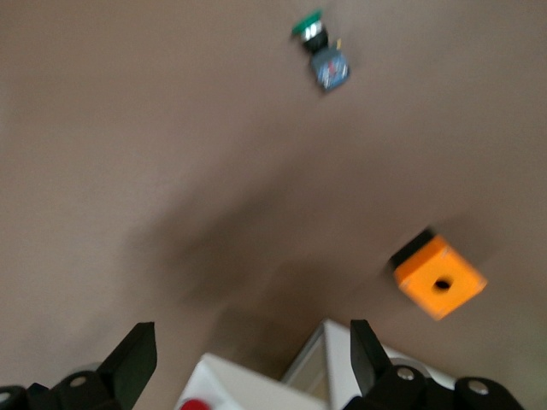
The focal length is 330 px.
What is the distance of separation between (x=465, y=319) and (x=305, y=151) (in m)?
0.359

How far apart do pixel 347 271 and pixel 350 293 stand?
40 mm

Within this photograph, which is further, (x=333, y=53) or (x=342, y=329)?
(x=342, y=329)

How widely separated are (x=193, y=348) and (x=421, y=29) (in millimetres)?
582

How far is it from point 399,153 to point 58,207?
0.495 meters

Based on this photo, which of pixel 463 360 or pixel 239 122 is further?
pixel 463 360

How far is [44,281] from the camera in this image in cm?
55.0

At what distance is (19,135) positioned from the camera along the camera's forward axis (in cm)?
45.7

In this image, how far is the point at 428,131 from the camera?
0.408 meters

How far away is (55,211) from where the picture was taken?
0.497m

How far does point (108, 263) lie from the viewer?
1.718ft

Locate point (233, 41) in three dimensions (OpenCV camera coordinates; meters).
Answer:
(-0.050, -0.196, 0.390)

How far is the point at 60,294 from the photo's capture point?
0.557 metres

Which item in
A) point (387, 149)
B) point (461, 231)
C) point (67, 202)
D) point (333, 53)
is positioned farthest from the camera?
point (67, 202)

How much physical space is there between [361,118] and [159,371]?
0.557m

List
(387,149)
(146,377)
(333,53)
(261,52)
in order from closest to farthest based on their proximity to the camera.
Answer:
(146,377), (333,53), (261,52), (387,149)

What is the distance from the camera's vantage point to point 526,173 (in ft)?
1.364

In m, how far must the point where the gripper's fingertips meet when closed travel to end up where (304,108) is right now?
0.310

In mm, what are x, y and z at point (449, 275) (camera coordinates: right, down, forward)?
(216, 86, 407)

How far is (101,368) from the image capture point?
116 mm

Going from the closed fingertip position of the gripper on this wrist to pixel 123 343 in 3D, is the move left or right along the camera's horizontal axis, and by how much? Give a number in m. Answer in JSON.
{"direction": "left", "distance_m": 0.049}

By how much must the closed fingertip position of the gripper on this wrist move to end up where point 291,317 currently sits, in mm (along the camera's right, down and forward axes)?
(36, 119, 367)

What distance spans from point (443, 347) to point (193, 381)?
1.280 feet

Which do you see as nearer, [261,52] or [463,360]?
[261,52]

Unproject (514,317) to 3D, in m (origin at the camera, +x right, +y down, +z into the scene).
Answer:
(0.361, 0.168, 0.494)

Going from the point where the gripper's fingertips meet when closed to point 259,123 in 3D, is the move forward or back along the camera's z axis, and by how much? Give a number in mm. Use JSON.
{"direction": "forward", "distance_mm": 259}

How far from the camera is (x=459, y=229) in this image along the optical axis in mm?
451
